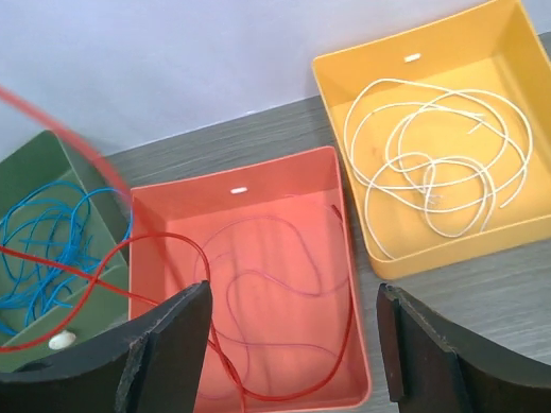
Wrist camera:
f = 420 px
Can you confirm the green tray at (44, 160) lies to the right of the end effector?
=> no
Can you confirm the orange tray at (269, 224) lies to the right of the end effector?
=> no
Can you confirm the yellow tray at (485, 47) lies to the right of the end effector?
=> yes
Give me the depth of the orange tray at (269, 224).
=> The orange tray at (269, 224) sits about 0.395 metres away.
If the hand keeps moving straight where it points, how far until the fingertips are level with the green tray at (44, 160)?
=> 0.270 metres more.
